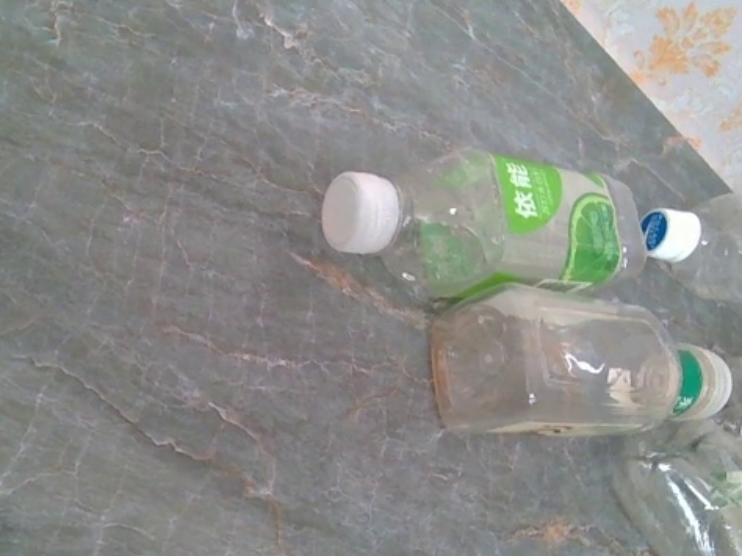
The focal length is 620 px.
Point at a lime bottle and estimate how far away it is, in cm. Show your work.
Pixel: (468, 223)
Edges: (478, 151), (487, 287)
Apparent size = sqrt((487 - 478)**2 + (287 - 151)**2) = 136 px
Physical size ~ 5.7 cm
Distance from the camera = focal length * physical size / apparent size = 620 * 5.7 / 136 = 26.0 cm
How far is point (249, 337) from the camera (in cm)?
25.0
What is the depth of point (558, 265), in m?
0.269
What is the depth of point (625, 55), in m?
0.440
